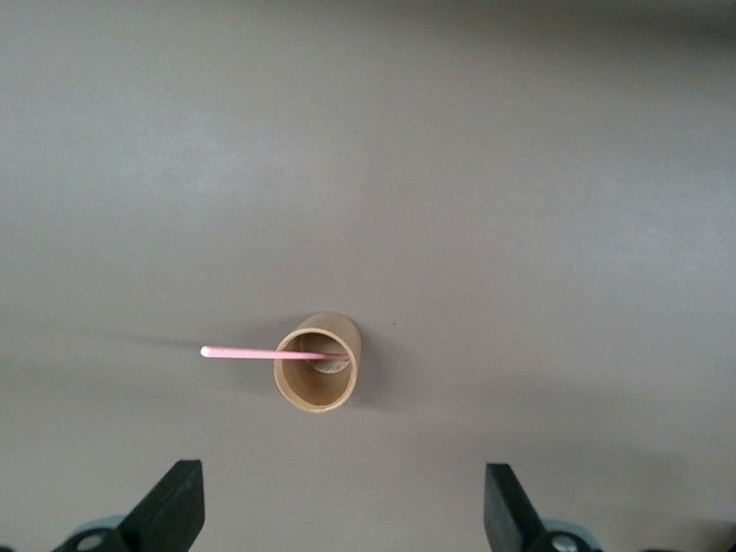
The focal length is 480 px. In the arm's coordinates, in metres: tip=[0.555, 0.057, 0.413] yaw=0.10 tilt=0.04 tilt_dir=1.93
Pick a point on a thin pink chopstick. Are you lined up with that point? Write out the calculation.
Thin pink chopstick: pixel (210, 352)
Spot straight below the gripper: (371, 322)
Error right in the picture ≈ -0.121 m
Error up in the picture ≈ 0.004 m
Picture right, in the arm's axes = (cos(yaw), sin(yaw)) = (cos(0.10), sin(0.10)) = (0.995, 0.100)
Picture up, in the arm's axes = (-sin(yaw), cos(yaw)) = (-0.100, 0.995)
Move = error right × picture right + error up × picture up = -0.121 × (0.995, 0.100) + 0.004 × (-0.100, 0.995) = (-0.121, -0.008) m
Goal = tip + move = (0.555, 0.057) + (-0.121, -0.008) = (0.434, 0.049) m
Length of the move = √((-0.121)² + (-0.008)²) = 0.121 m
Lined up (within 0.02 m)? 0.121 ≥ 0.02, so no
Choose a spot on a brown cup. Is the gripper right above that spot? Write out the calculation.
Brown cup: pixel (318, 385)
Spot straight below the gripper: (371, 322)
Error right in the picture ≈ -0.057 m
Error up in the picture ≈ -0.060 m
Picture right, in the arm's axes = (cos(yaw), sin(yaw)) = (cos(0.10), sin(0.10)) = (0.995, 0.100)
Picture up, in the arm's axes = (-sin(yaw), cos(yaw)) = (-0.100, 0.995)
Move = error right × picture right + error up × picture up = -0.057 × (0.995, 0.100) + (-0.060) × (-0.100, 0.995) = (-0.051, -0.065) m
Goal = tip + move = (0.555, 0.057) + (-0.051, -0.065) = (0.504, -0.008) m
Length of the move = √((-0.051)² + (-0.065)²) = 0.083 m
Lined up (within 0.02 m)? 0.083 ≥ 0.02, so no
